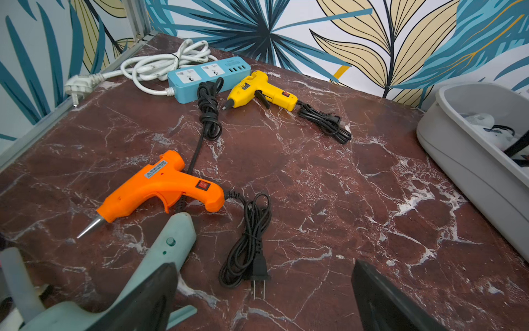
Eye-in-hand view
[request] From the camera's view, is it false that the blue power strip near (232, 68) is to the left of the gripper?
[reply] no
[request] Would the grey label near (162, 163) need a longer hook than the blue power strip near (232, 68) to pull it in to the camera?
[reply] no
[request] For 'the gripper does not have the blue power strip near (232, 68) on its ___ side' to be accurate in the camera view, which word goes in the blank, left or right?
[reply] right
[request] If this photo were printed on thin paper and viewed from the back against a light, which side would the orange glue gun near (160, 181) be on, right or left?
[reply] right
